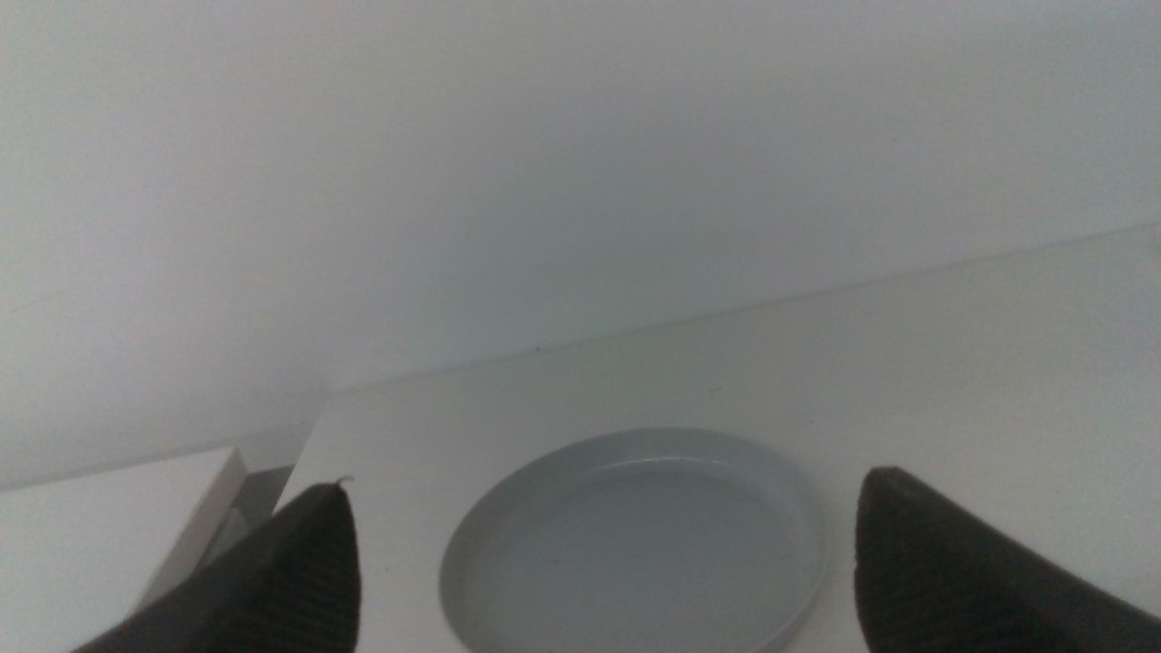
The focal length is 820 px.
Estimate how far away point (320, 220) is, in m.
0.605
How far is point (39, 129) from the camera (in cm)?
56.7
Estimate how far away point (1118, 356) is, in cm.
48.3
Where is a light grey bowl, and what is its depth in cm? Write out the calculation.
Location: (643, 546)
Edges: (450, 540), (828, 540)
Apparent span = 828 - 450 = 378 px
Actual span ~ 18.9 cm
Depth = focal length * actual span / apparent span = 820 * 18.9 / 378 = 41.0 cm
